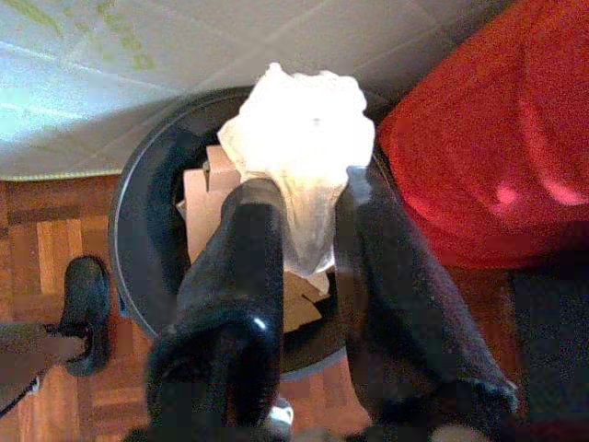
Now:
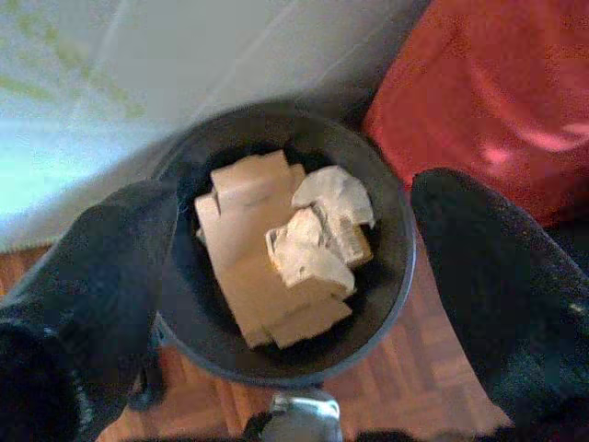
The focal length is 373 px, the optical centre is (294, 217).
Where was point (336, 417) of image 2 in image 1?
[289, 422]
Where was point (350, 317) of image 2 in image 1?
[319, 321]
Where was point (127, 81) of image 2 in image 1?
[146, 28]
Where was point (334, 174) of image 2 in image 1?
hidden
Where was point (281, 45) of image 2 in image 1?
[319, 30]
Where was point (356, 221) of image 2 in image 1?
hidden
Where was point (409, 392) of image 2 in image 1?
[355, 402]
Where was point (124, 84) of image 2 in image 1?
[142, 30]
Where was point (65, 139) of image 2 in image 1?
[59, 75]
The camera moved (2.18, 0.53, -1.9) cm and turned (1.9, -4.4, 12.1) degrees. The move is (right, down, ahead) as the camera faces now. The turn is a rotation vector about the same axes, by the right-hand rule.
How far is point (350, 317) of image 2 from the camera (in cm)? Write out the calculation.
In image 1: (319, 321)
Lens distortion: small
Without the rotation = (319, 321) rotated by (-1.9, 4.4, -12.1) degrees = (371, 325)
Disparity in x = 371 - 350 = 21 px
Pixels from centre = 371 - 294 = 77 px
Depth = (focal length * move right - pixels from centre * move ahead) / disparity = (373 * 2.18 - 77 * (-1.9)) / 21 = (813.14 - (-146.3)) / 21 = 959.44 / 21 = 45.7 cm
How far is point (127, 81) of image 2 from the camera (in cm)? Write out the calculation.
In image 1: (146, 28)
Lens distortion: small
Without the rotation = (146, 28) rotated by (-1.9, 4.4, -12.1) degrees = (147, 79)
Disparity in x = 147 - 127 = 20 px
Pixels from centre = 147 - 294 = -147 px
Depth = (focal length * move right - pixels from centre * move ahead) / disparity = (373 * 2.18 - (-147) * (-1.9)) / 20 = (813.14 - 279.3) / 20 = 533.84 / 20 = 26.7 cm
